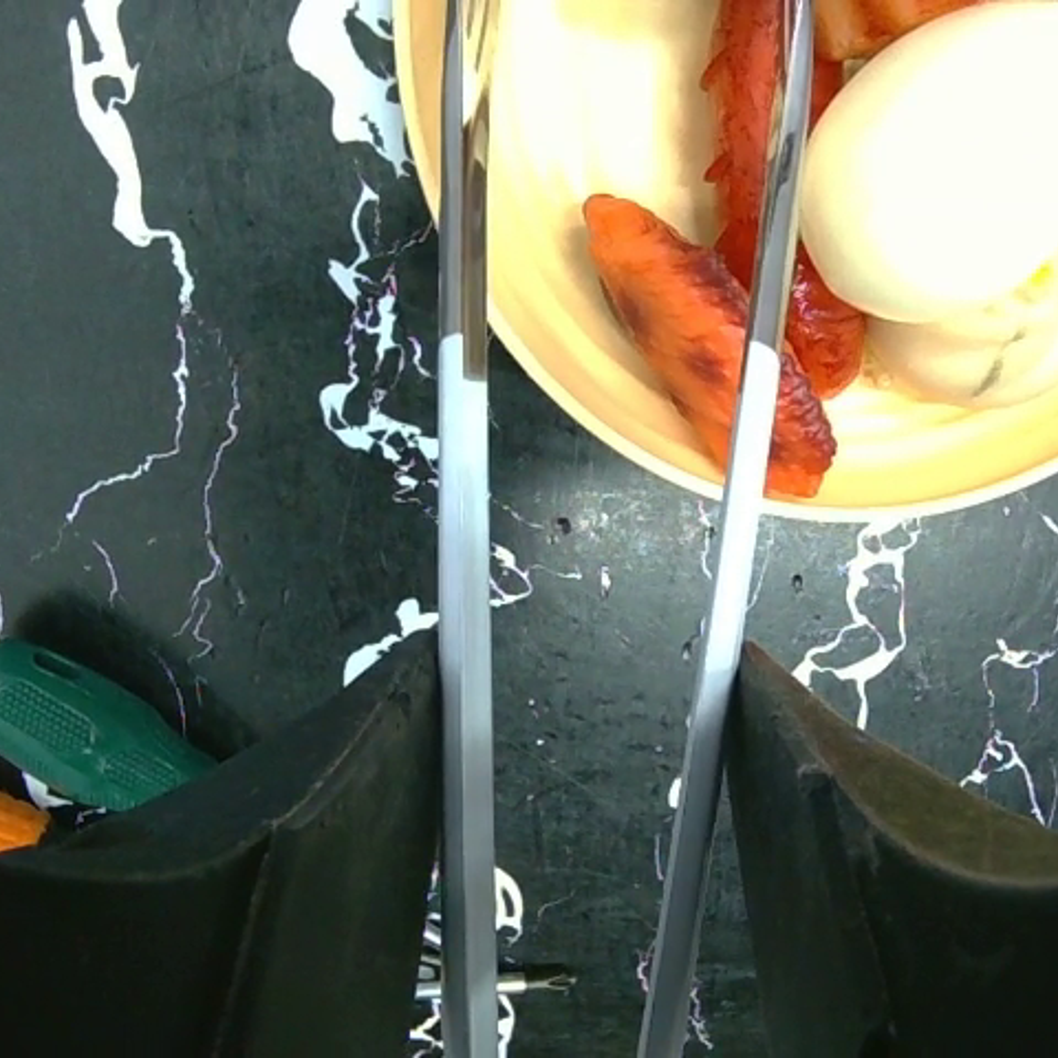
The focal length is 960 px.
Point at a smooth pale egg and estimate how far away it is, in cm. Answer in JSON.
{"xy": [957, 153], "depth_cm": 15.6}
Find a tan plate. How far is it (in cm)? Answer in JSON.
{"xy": [600, 104], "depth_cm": 20.5}
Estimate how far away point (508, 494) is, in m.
0.24
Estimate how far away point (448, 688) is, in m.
0.13
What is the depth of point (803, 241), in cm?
17.9
